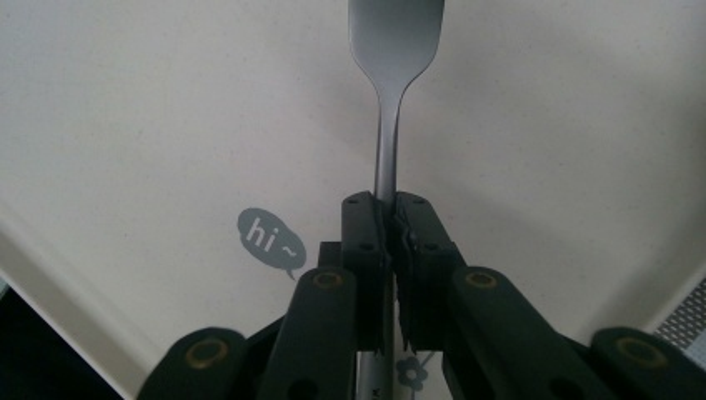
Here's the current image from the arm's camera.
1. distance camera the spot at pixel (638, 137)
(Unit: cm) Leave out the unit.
11.8
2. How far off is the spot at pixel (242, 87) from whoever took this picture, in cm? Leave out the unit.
14.7
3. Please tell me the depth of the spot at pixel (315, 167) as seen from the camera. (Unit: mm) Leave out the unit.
141
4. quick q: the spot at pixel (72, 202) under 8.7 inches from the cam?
Yes.
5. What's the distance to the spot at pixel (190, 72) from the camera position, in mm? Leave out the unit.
152
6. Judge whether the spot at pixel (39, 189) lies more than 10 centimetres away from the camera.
Yes.
